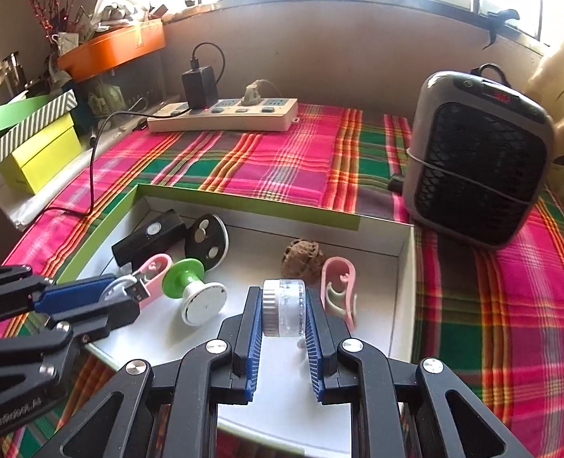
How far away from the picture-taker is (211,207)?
0.211 meters

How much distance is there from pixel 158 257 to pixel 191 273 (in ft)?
0.126

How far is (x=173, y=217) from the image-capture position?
204mm

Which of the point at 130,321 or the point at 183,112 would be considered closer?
the point at 130,321

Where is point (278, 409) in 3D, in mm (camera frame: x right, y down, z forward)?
(-1, 100, 123)

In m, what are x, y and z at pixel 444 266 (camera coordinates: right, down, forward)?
(0.129, 0.030, 0.180)

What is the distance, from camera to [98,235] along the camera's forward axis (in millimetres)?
187

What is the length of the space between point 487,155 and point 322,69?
15.09 inches

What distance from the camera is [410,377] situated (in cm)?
6.5

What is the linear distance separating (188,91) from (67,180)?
261 mm

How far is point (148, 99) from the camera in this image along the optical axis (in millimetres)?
512

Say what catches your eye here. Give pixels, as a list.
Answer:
- clear round case (284, 305)

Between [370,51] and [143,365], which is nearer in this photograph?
[143,365]

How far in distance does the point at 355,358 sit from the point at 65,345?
0.119 meters

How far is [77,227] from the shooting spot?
245 millimetres

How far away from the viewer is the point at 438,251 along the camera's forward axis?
191 mm

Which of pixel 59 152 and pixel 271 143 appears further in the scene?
pixel 59 152

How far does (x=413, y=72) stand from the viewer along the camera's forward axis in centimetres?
35.8
